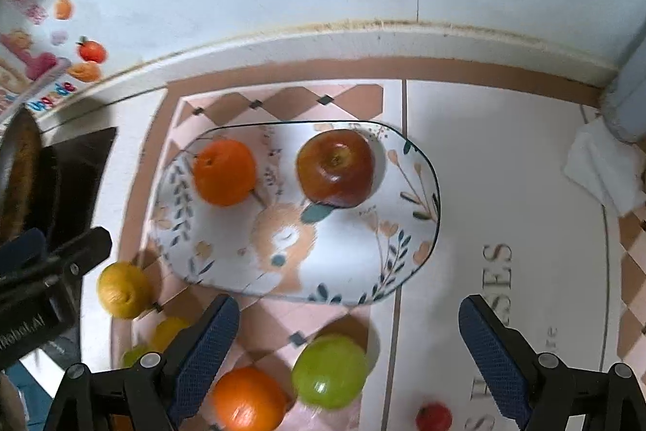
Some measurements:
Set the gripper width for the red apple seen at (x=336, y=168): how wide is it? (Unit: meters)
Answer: 0.059 meters.
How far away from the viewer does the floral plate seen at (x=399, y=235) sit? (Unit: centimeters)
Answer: 24.7 centimeters.
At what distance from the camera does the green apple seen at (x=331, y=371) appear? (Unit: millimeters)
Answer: 193 millimeters.
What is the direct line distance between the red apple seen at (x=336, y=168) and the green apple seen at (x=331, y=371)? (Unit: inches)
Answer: 5.8 inches.
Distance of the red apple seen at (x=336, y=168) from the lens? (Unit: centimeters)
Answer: 21.4 centimeters.
